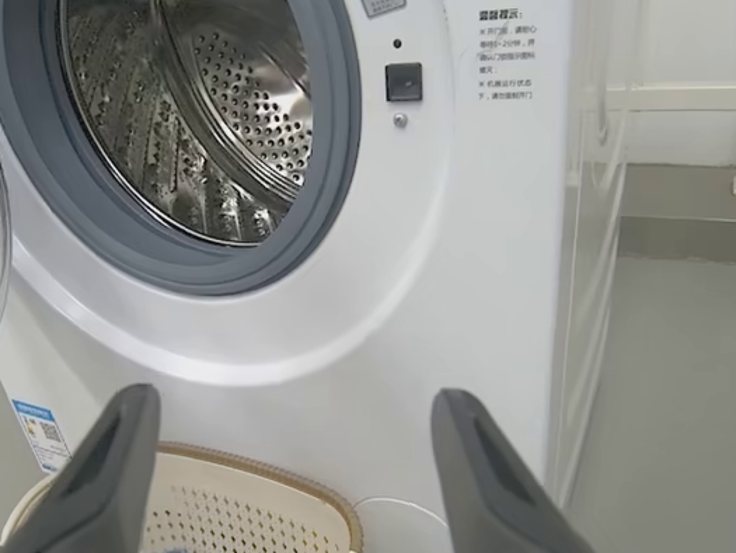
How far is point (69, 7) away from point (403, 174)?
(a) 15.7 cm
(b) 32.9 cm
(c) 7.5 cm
b
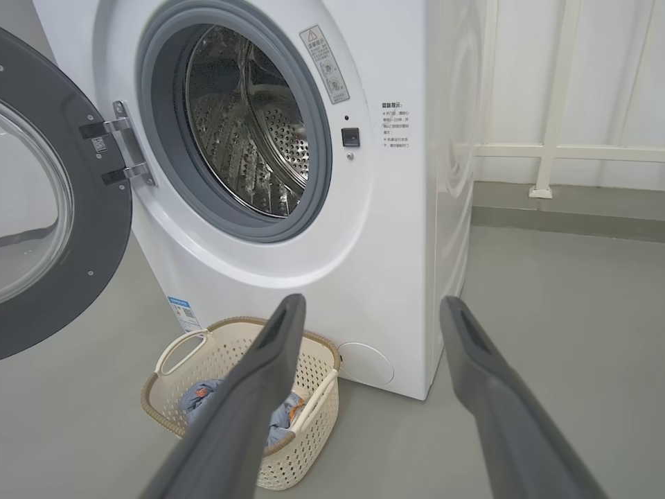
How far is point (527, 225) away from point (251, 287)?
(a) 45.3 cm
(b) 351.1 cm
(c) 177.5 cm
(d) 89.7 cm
d
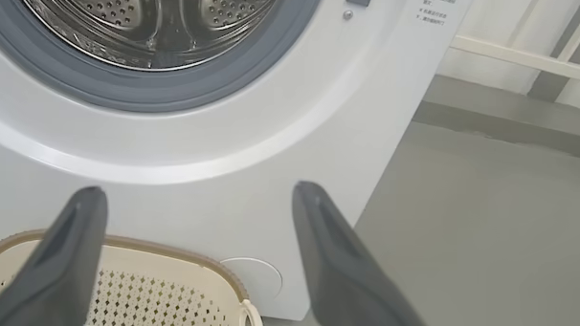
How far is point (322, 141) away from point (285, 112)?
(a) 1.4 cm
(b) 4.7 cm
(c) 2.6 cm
b
